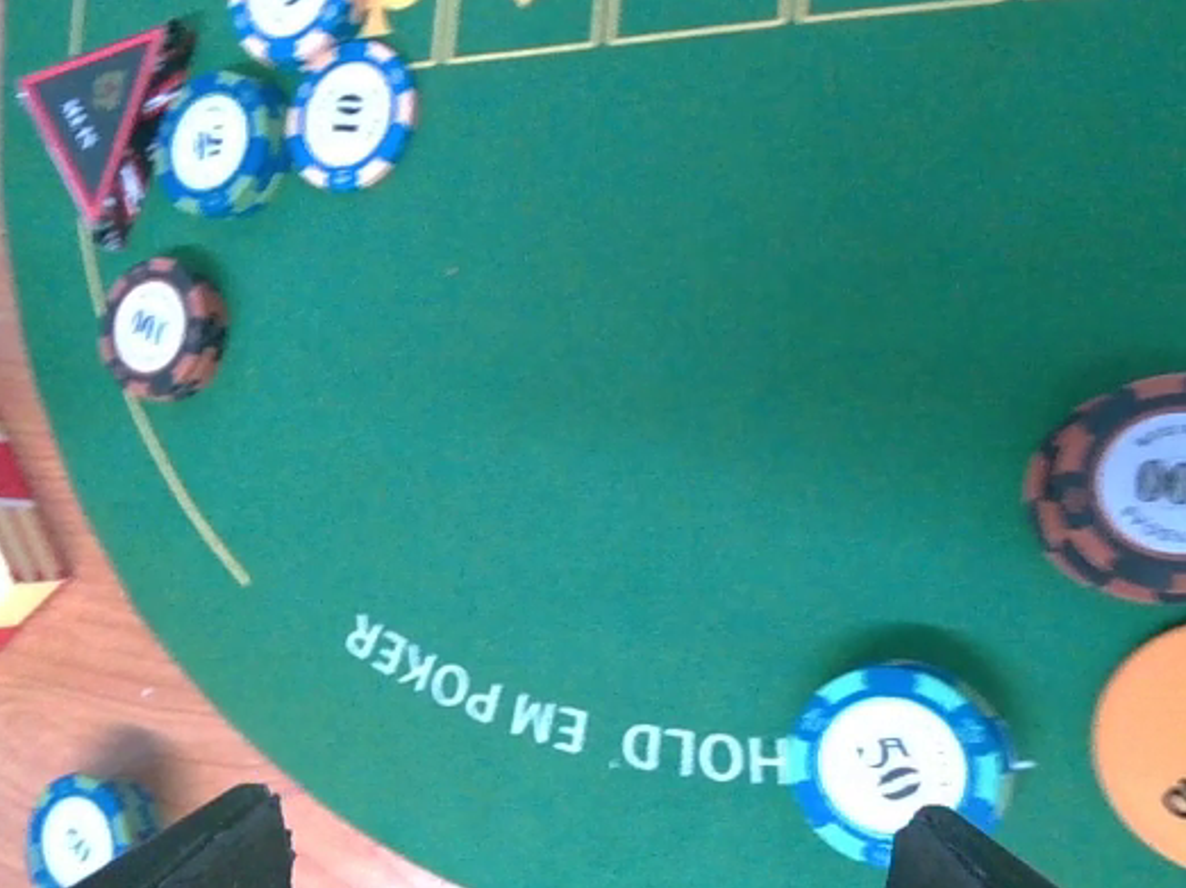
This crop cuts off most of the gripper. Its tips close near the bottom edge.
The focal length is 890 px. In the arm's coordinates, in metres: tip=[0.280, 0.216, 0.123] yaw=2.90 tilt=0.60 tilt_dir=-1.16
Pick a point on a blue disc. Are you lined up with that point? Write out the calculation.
Blue disc: pixel (891, 739)
Where the gripper would land, going straight down: (791, 696)
Error right in the image: about 0.022 m
Error up in the image: about -0.005 m
Image right, in the arm's axes = (cos(yaw), sin(yaw)) = (cos(2.90), sin(2.90)) = (-0.971, 0.239)
Image up, in the arm's axes = (-sin(yaw), cos(yaw)) = (-0.239, -0.971)
Move = error right * image right + error up * image up = 0.022 * (-0.971, 0.239) + (-0.005) * (-0.239, -0.971) = (-0.020, 0.010) m
Target = tip + move = (0.280, 0.216) + (-0.020, 0.010) = (0.260, 0.226) m
Distance to move = sqrt((-0.020)^2 + 0.010^2) = 0.022 m
Lined up (within 0.02 m)? 0.022 >= 0.02, so no
